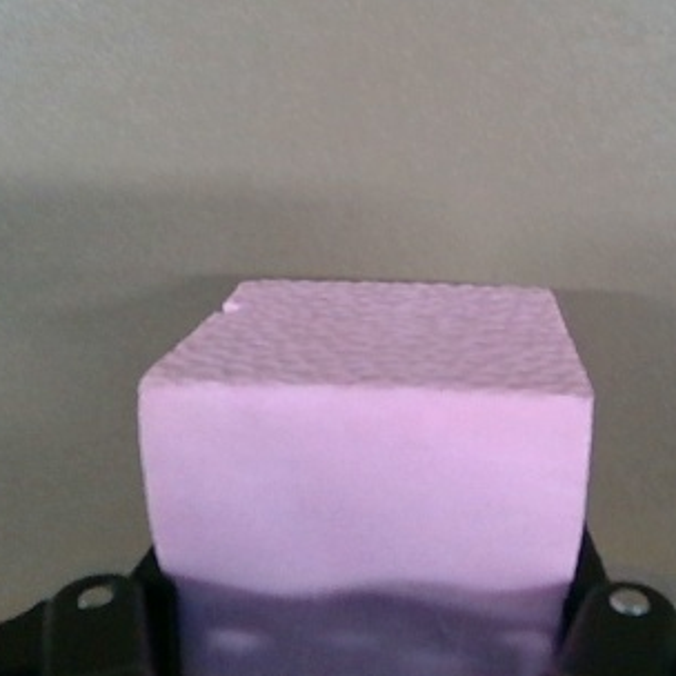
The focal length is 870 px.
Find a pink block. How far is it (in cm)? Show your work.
Pixel: (368, 450)
Edges: (150, 513), (583, 513)
Span in the image = 583 - 150 = 433 px
Physical span ≈ 6.0 cm
Distance = focal length * physical span / span in the image = 870 * 6.0 / 433 = 12.1 cm
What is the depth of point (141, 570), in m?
0.124
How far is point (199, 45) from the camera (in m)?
0.190
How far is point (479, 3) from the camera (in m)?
0.189
